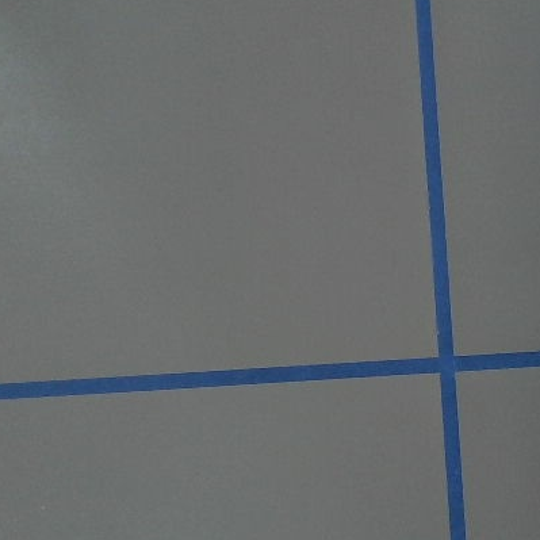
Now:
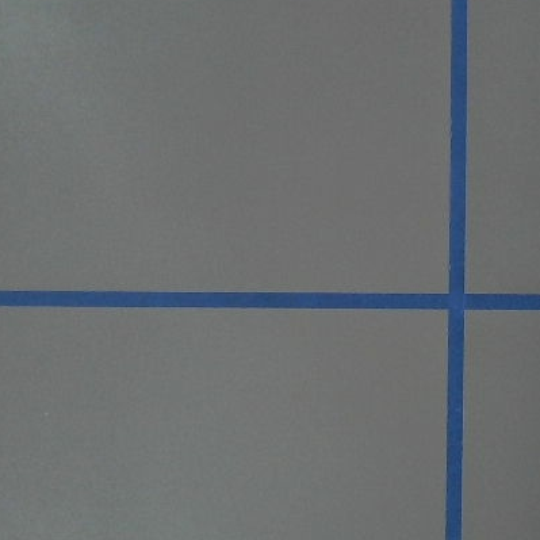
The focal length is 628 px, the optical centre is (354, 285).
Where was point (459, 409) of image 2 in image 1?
[458, 471]
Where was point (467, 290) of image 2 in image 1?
[456, 352]
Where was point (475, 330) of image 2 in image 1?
[467, 391]
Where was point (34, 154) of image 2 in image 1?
[28, 248]
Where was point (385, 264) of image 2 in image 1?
[375, 333]
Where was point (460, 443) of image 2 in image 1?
[462, 505]
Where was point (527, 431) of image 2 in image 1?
[525, 487]
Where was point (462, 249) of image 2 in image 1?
[448, 314]
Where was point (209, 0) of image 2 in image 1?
[193, 96]
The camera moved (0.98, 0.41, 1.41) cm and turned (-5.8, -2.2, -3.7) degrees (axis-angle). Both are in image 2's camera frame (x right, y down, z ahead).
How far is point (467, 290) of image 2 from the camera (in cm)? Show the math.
Same point in image 1: (456, 352)
Lens distortion: small
Corrected for the turn = (456, 352) rotated by (5.8, 2.2, 3.7) degrees = (478, 296)
Disparity in x = 478 - 467 = 11 px
Pixels from centre = 478 - 354 = 124 px
Depth = (focal length * move right - pixels from centre * move ahead) / disparity = (628 * 0.98 - 124 * 1.41) / 11 = (615.44 - 174.84) / 11 = 440.6 / 11 = 40.1 cm
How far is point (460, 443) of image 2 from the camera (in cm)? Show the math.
Same point in image 1: (462, 505)
Lens distortion: small
Corrected for the turn = (462, 505) rotated by (5.8, 2.2, 3.7) degrees = (471, 444)
Disparity in x = 471 - 460 = 11 px
Pixels from centre = 471 - 354 = 117 px
Depth = (focal length * move right - pixels from centre * move ahead) / disparity = (628 * 0.98 - 117 * 1.41) / 11 = (615.44 - 164.97) / 11 = 450.47 / 11 = 41.0 cm
